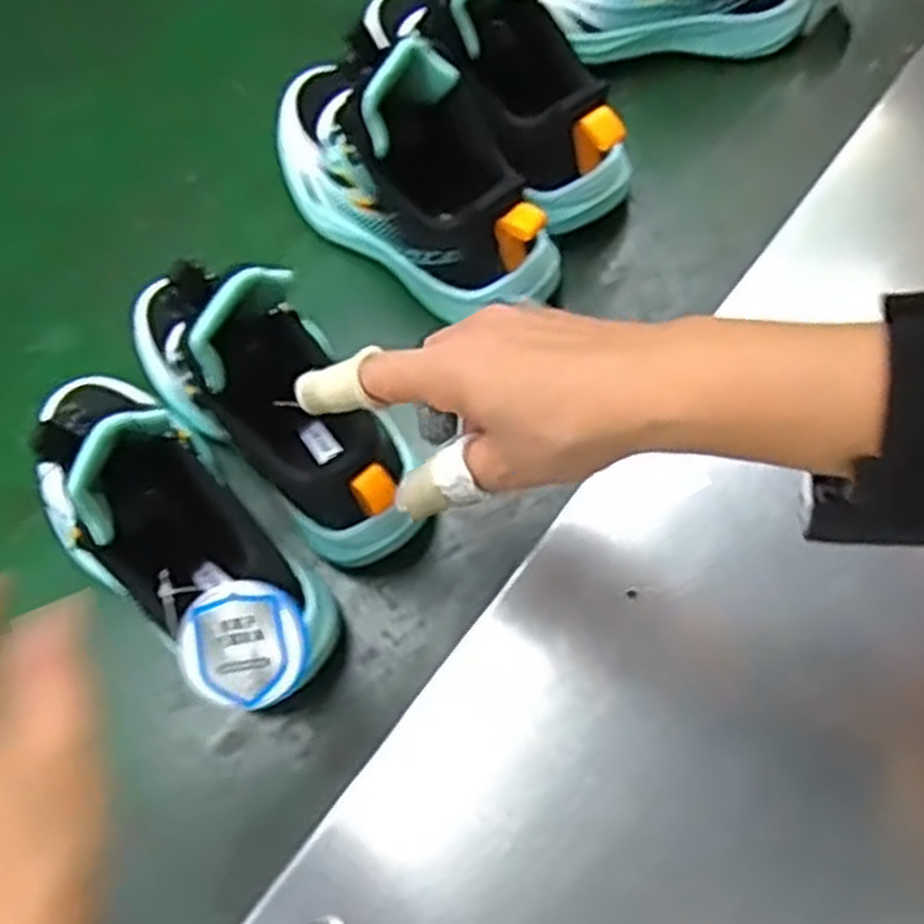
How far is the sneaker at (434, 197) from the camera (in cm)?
49.8
